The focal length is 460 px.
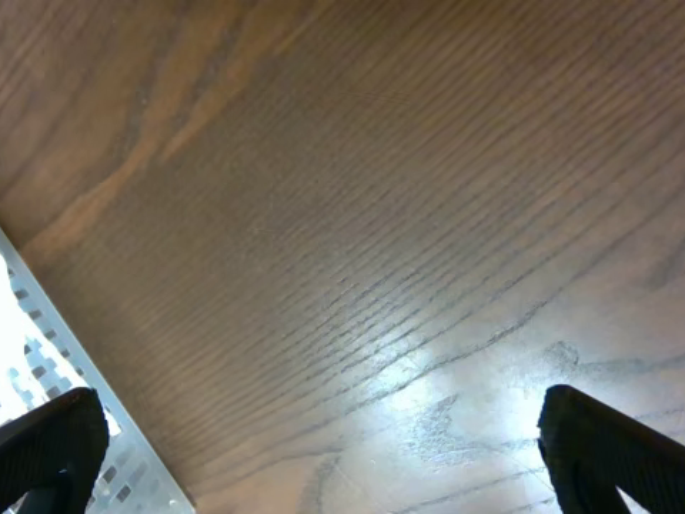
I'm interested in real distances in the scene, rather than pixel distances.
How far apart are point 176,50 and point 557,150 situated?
172 millimetres

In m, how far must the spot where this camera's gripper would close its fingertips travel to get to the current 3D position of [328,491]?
0.200

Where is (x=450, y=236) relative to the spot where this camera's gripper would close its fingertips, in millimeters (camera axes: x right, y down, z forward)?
(54, -44, 117)

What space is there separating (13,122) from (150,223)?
0.091 m

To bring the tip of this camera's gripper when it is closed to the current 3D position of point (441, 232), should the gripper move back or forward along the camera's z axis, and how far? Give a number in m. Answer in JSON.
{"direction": "forward", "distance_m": 0.118}

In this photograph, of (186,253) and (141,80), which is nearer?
(141,80)

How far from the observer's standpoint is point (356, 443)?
0.253 m

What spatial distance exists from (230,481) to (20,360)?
13.8 centimetres

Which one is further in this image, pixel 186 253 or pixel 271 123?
pixel 186 253

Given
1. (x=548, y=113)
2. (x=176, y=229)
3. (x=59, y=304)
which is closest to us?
(x=548, y=113)

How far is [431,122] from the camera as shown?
0.653ft

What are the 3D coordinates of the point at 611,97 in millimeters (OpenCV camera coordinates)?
(105, -62, 186)

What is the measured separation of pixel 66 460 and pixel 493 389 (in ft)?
0.644

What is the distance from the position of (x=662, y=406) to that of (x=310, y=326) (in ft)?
0.549

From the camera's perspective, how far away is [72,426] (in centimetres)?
8.3

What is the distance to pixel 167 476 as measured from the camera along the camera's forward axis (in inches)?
11.05

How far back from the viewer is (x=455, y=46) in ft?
0.620

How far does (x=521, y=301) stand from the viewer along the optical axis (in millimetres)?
216

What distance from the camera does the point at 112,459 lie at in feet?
0.830

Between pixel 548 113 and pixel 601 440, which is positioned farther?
pixel 548 113

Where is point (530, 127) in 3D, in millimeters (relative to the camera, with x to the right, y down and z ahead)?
(77, -53, 194)

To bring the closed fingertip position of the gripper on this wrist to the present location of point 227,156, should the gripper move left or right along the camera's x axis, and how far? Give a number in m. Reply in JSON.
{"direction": "left", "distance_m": 0.049}

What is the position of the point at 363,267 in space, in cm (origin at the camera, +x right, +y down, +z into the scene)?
(1.0, 0.5, 22.3)

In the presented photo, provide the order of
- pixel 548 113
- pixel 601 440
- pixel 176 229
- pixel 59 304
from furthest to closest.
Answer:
pixel 59 304
pixel 176 229
pixel 548 113
pixel 601 440

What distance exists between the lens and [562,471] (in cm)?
9.5

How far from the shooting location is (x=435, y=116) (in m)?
0.198

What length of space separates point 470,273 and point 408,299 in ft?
0.101
